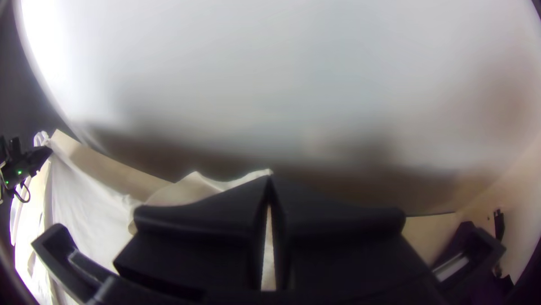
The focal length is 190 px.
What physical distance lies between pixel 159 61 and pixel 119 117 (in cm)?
23.1

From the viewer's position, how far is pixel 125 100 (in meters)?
0.299

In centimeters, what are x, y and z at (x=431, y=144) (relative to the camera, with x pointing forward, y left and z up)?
(22.0, -24.6, -2.3)

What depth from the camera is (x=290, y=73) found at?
20.2 centimetres

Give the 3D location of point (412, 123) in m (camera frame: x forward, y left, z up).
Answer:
(0.205, -0.186, 0.007)

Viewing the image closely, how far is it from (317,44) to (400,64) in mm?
95

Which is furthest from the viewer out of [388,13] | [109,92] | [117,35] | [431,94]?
[109,92]

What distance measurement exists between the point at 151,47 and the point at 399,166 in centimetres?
41.5

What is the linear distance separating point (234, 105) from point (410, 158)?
0.283 metres

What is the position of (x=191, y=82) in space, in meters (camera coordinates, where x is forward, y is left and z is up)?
(0.237, 0.105, 0.063)

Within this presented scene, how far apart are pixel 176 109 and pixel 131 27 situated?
15.3cm

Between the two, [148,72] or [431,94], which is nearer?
[431,94]

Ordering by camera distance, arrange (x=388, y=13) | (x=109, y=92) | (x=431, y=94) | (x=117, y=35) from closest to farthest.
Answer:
(x=388, y=13) → (x=431, y=94) → (x=117, y=35) → (x=109, y=92)

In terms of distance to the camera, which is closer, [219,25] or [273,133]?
[219,25]

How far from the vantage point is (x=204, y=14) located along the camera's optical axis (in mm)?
176

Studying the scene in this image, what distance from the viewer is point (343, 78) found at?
192mm

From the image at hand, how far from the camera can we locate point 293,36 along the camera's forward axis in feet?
0.578

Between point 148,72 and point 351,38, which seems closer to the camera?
point 351,38

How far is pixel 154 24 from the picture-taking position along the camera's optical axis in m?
0.188

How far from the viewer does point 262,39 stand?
0.605ft

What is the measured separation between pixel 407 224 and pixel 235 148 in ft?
0.905

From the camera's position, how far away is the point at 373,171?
28.3cm

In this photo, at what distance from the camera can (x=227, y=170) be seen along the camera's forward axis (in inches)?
14.04
